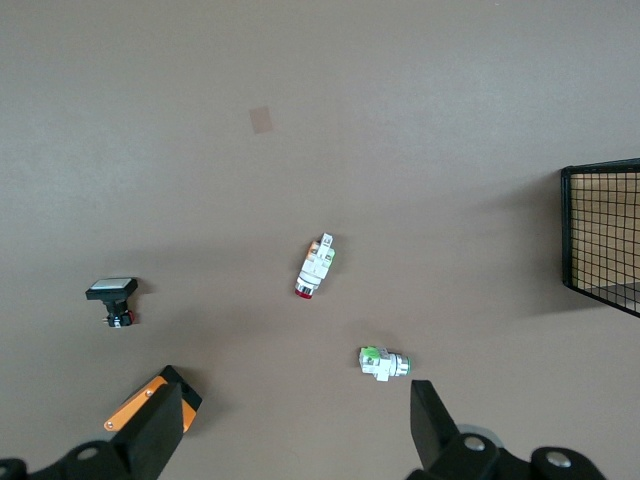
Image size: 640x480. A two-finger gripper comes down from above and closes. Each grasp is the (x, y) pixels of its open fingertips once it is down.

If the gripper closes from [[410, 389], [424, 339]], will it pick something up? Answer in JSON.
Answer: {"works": false, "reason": "misses"}

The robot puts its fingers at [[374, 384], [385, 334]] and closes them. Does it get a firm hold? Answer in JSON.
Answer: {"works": true}

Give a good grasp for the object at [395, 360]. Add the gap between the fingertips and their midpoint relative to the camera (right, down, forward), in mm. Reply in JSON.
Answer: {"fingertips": [[372, 330], [391, 384]], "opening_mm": 82, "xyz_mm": [78, 150, 514]}

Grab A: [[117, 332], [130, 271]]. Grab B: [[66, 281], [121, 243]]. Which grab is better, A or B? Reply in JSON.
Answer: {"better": "A", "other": "misses"}

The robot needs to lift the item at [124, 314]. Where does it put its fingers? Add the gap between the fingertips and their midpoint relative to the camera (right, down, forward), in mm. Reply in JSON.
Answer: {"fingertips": [[95, 314], [148, 276]], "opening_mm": 88, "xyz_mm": [-257, 66, 492]}

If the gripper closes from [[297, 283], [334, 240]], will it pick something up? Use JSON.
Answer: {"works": false, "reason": "finger_hits_object"}

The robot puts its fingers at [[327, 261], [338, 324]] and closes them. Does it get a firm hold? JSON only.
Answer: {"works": false, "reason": "finger_hits_object"}

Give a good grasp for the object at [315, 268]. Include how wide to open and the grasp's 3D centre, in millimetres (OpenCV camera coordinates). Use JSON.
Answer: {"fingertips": [[296, 256], [332, 271]], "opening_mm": 49, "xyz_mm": [-10, 25, 489]}

